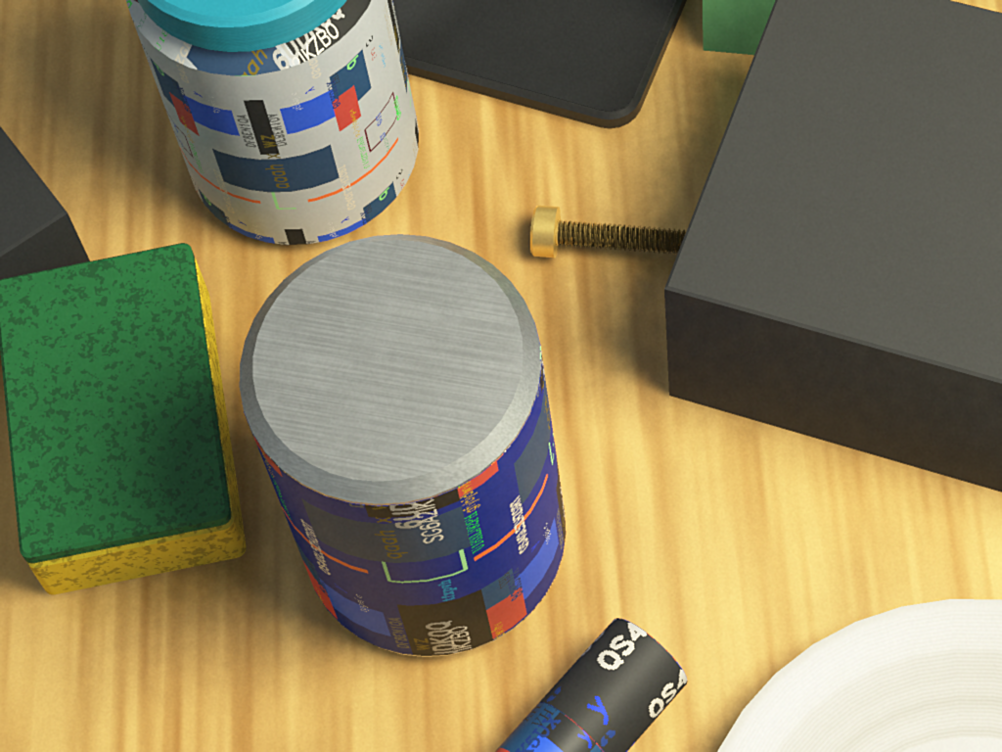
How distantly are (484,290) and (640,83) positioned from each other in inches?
6.61

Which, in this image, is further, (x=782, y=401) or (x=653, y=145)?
(x=653, y=145)

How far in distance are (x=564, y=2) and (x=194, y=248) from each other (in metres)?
0.138

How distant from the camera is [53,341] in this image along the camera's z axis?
0.686 m

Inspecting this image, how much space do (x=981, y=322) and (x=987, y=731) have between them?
108mm

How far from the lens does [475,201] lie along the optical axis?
731 millimetres

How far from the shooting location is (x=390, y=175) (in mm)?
716

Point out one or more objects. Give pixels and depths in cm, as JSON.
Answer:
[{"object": "bolt", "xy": [596, 235], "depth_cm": 71.0}]

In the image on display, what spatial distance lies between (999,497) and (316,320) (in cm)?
20.7

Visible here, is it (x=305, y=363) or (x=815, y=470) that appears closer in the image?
(x=305, y=363)

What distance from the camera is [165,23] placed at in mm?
638

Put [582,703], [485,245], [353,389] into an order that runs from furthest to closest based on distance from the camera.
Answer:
[485,245], [582,703], [353,389]

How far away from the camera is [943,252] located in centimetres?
63.6

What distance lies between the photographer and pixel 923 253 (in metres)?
0.637

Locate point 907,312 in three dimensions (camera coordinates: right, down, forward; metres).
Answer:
(0.106, -0.016, 0.629)

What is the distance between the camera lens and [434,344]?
22.99 inches

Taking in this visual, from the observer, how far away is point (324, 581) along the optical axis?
63.8cm

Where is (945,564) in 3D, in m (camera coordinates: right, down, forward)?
(0.123, 0.052, 0.665)
